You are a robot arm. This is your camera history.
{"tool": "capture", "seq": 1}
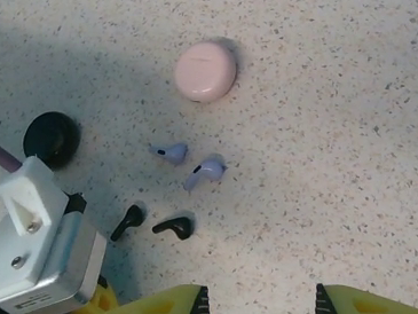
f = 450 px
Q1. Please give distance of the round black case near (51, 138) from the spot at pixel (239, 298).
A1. Around 8.0 inches

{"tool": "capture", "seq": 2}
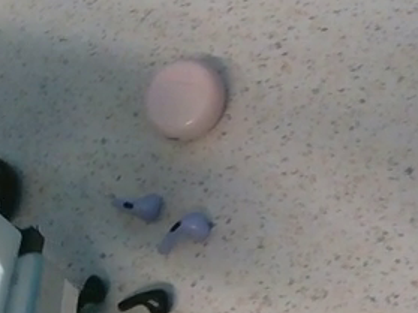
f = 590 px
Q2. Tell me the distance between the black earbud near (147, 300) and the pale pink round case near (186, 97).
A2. Around 4.6 inches

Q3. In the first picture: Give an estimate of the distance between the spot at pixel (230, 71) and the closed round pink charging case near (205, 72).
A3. Around 0.7 inches

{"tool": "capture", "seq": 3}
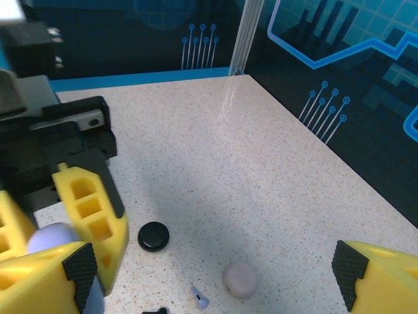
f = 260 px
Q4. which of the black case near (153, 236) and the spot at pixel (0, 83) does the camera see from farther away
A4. The black case near (153, 236)

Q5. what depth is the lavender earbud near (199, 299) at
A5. Around 13.7 inches

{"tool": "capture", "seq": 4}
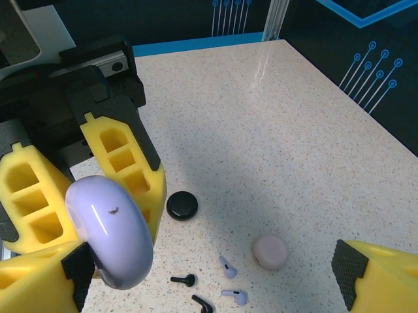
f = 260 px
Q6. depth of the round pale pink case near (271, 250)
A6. Around 14.2 inches

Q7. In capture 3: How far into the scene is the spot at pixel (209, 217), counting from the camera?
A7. Around 18.0 inches

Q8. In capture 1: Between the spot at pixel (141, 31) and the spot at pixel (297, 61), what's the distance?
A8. Around 5.9 inches

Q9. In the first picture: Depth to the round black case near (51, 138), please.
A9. Around 15.1 inches

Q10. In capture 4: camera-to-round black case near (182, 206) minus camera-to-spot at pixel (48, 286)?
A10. Around 12.7 inches

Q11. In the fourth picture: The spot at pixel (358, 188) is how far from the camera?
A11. Around 18.5 inches

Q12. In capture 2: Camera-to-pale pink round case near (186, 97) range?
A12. Around 13.5 inches

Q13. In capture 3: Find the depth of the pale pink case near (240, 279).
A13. Around 14.6 inches

